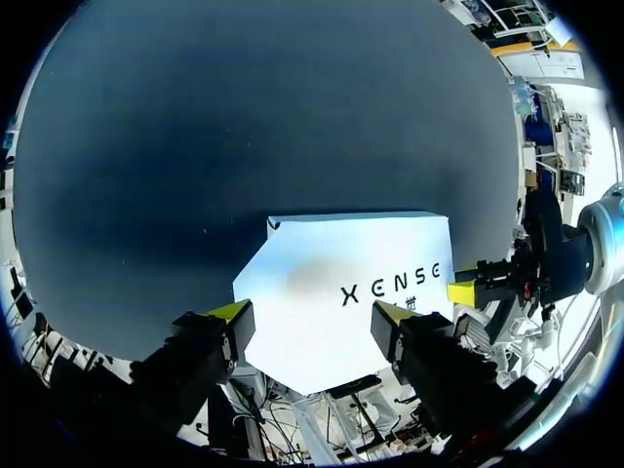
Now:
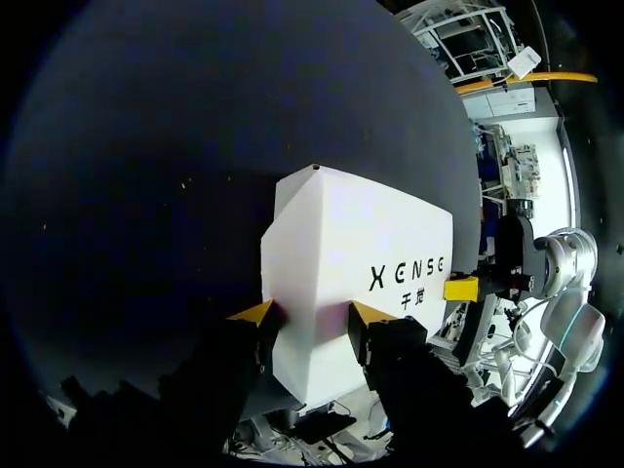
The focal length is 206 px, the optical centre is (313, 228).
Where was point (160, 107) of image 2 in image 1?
[178, 183]
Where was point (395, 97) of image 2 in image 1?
[397, 95]
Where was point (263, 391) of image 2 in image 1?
hidden
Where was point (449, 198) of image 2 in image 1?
[468, 189]
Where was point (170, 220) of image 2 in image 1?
[206, 253]
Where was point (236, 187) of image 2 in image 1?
[242, 228]
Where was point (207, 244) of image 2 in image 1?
[230, 263]
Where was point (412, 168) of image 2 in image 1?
[414, 171]
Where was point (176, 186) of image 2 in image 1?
[205, 233]
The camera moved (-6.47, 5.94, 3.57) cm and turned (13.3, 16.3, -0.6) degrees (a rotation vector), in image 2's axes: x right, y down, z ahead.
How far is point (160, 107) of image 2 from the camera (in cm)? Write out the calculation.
Match in image 1: (178, 183)
Lens distortion: too large to triangulate
Depth ~ 7.8 cm
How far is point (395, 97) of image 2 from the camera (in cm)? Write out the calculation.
Match in image 1: (397, 95)
Lens distortion: too large to triangulate
Depth ~ 20.4 cm
